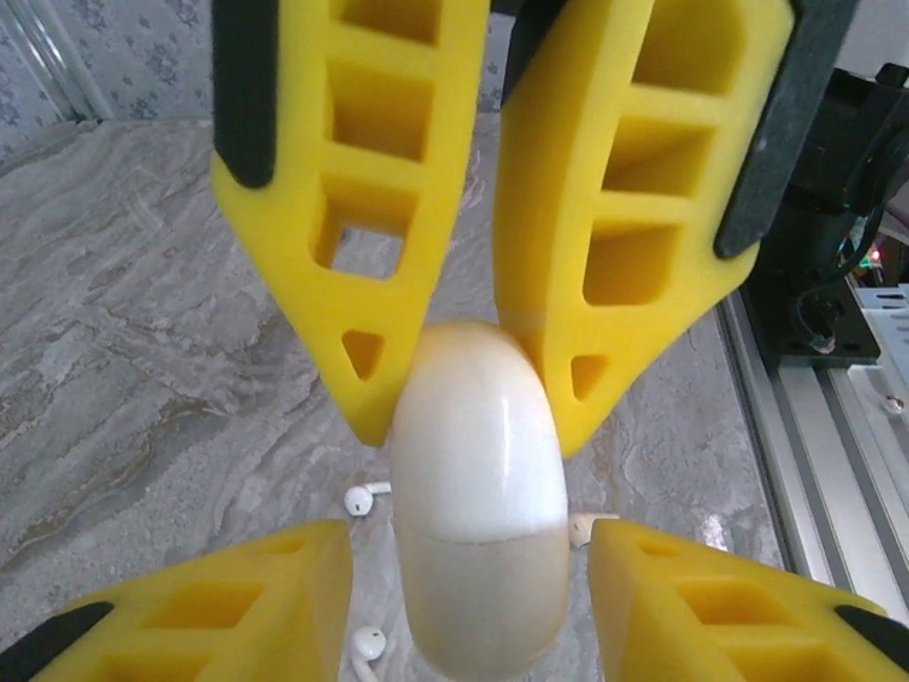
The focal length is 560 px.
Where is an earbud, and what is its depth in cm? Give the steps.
Pixel: (358, 498)
Edges: (347, 511), (378, 482)
Size in pixels = sqrt((378 - 347)^2 + (511 - 482)^2) = 42 px
True size: about 2.3 cm
Distance from the camera = focal length * true size / size in pixels = 560 * 2.3 / 42 = 30.7 cm
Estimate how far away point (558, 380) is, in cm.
7.0
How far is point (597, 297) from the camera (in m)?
0.081
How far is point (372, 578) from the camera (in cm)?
28.6
